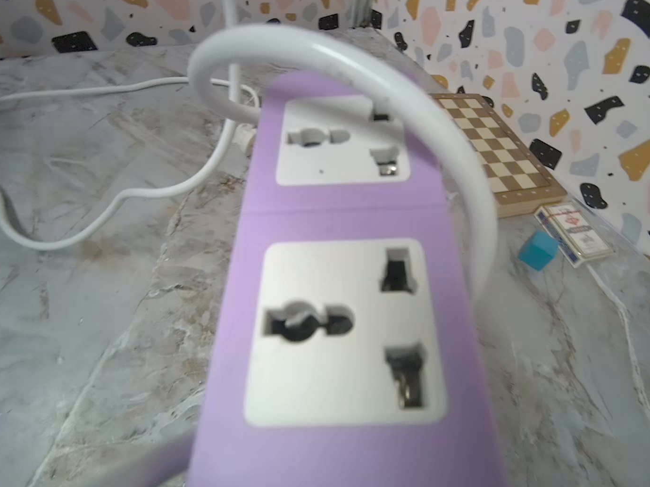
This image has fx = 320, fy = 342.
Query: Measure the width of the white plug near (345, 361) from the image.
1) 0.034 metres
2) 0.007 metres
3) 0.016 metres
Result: 1
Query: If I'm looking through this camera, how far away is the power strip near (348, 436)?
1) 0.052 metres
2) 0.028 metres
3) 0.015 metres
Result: 1
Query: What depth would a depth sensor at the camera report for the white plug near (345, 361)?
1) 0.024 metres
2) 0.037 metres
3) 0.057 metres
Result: 3
